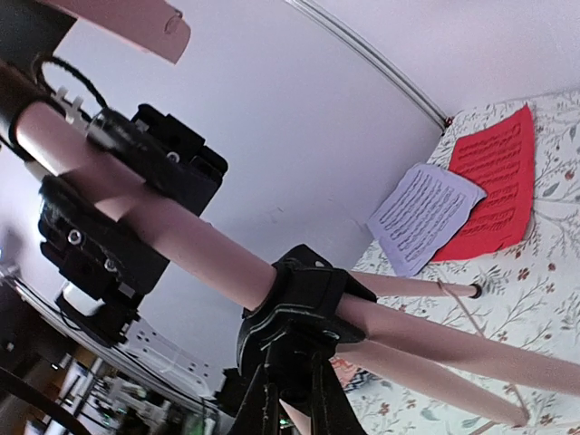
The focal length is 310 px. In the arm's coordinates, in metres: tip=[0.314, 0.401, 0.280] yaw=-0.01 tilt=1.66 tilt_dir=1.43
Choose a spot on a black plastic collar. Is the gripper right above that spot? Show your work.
Black plastic collar: at (304, 304)
Where the gripper would land: (295, 373)
Error right in the picture ~ 0.021 m
Error up in the picture ~ 0.006 m
Picture right, in the arm's axes = (cos(yaw), sin(yaw)) = (cos(-0.01), sin(-0.01)) = (1.000, -0.010)
Picture up, in the arm's axes = (-sin(yaw), cos(yaw)) = (0.010, 1.000)
Move = error right * picture right + error up * picture up = 0.021 * (1.000, -0.010) + 0.006 * (0.010, 1.000) = (0.021, 0.006) m
Target = tip + move = (0.314, 0.401) + (0.021, 0.006) = (0.335, 0.407) m
Distance to move = sqrt(0.021**2 + 0.006**2) = 0.022 m
Lined up (within 0.02 m)? 0.022 >= 0.02, so no
